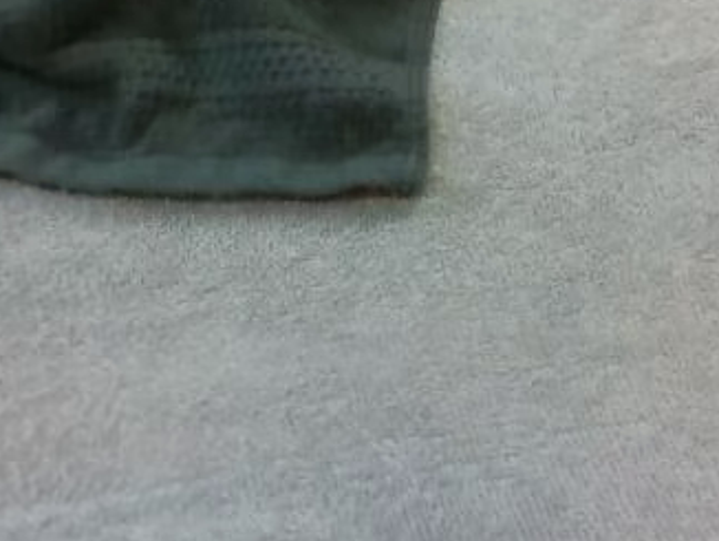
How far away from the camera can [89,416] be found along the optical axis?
407 millimetres

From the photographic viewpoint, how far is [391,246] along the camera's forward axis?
42.9 cm

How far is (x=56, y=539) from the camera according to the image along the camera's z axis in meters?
0.382

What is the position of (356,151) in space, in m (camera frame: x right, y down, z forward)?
(-0.001, -0.040, 0.453)

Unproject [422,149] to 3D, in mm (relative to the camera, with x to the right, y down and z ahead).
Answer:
(21, -41, 450)

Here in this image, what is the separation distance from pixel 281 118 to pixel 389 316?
93mm

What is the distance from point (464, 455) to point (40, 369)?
13.8 cm

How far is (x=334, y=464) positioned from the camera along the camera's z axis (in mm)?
380

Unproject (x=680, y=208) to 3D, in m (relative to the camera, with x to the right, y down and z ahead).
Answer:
(0.101, -0.019, 0.417)

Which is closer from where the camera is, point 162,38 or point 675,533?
point 675,533

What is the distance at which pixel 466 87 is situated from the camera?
0.471 metres

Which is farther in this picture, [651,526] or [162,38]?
[162,38]

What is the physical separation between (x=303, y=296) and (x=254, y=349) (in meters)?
0.024

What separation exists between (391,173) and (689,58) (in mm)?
113

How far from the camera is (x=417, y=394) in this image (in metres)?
0.390

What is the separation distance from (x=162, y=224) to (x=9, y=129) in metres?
0.080

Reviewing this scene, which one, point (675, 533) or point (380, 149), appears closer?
point (675, 533)

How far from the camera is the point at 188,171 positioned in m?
0.463

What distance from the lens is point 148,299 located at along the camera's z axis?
1.419 feet

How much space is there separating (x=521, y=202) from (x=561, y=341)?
0.189ft

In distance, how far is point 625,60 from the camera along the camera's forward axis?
46.6 cm
